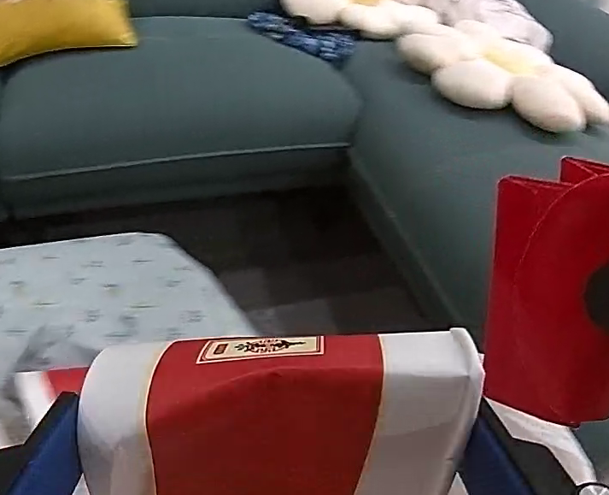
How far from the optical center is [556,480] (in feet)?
0.264

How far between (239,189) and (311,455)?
0.954 m

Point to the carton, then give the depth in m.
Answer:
[266,456], 0.105 m

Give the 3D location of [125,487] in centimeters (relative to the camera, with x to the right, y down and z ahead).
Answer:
(-3.9, 5.4, 10.4)

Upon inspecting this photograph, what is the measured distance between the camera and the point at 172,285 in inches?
19.99

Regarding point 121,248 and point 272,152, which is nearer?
point 121,248

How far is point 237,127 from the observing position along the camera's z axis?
93.4 centimetres

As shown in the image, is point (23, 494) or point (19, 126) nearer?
point (23, 494)

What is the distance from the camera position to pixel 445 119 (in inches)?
37.42

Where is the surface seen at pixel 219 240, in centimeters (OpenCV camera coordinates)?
(-19.6, -1.6, 121.3)

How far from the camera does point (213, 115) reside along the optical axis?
0.914 m

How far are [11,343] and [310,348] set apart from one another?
413 millimetres

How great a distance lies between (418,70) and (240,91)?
40.5 centimetres

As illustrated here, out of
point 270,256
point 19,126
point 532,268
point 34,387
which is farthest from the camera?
point 270,256

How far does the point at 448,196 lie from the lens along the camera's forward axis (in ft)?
2.681

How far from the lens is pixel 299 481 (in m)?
0.107

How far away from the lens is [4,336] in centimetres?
42.3

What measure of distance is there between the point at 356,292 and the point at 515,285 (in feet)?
3.298
